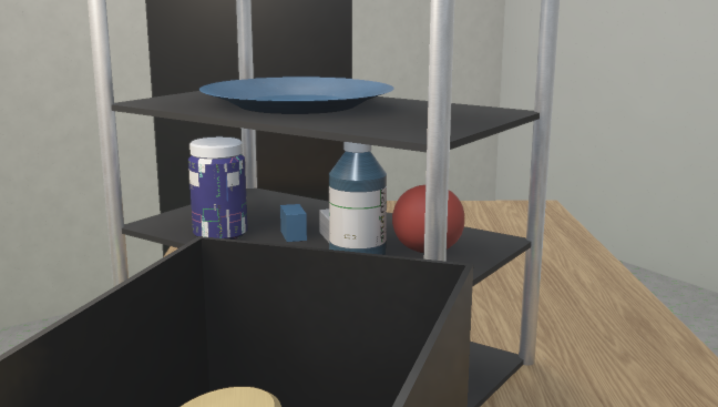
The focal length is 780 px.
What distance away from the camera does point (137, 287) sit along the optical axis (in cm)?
63.6

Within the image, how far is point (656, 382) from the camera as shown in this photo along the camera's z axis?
921 millimetres

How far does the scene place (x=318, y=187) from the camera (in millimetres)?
1776

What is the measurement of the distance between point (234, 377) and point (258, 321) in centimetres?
6.9

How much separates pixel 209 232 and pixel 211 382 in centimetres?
19.9

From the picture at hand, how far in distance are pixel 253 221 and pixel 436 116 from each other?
1.290 ft

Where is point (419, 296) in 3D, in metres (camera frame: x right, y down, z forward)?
(0.053, 0.081, 0.683)

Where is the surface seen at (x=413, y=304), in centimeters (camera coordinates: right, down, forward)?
(4.8, 8.8, 68.6)

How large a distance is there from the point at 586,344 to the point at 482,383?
0.195 m

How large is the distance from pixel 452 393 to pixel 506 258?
0.929 ft

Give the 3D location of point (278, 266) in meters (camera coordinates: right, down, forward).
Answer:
(-0.073, 0.058, 0.717)

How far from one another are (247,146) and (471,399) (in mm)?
500

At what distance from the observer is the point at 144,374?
2.153 ft

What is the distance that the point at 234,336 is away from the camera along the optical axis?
2.462 ft

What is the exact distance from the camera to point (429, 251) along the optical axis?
2.327 ft

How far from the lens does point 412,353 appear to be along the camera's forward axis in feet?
2.292

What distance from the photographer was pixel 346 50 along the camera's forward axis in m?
1.697

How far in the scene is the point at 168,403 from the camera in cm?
69.9
